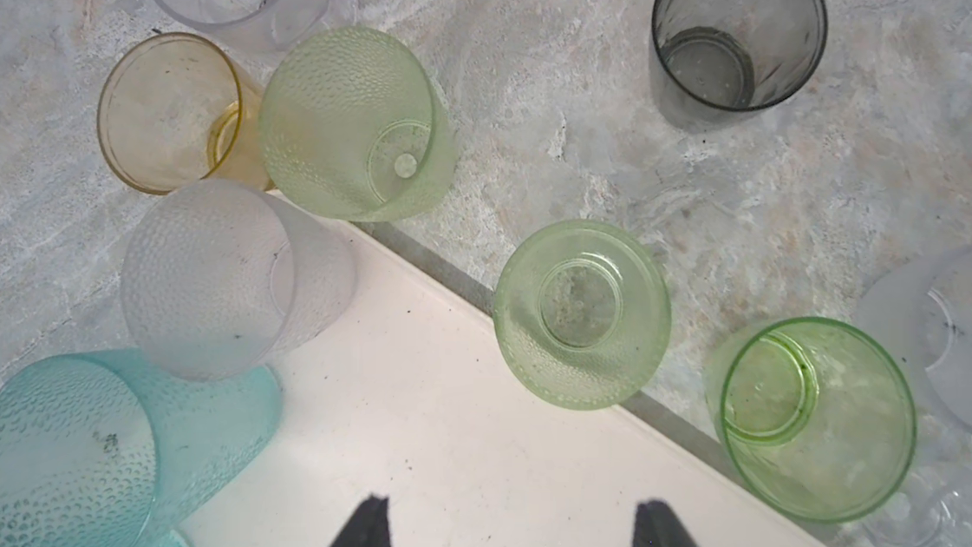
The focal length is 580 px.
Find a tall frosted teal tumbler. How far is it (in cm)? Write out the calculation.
Position in the image: (108, 444)
Edges: (53, 357), (173, 525)
Span in the image = sqrt((173 - 53)^2 + (525 - 357)^2) = 206 px
Real span ≈ 7.6 cm
Distance from the camera = focal length * real span / span in the image = 580 * 7.6 / 206 = 21.4 cm
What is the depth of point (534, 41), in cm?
34.5
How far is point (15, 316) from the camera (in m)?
0.357
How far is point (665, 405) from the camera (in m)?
0.313
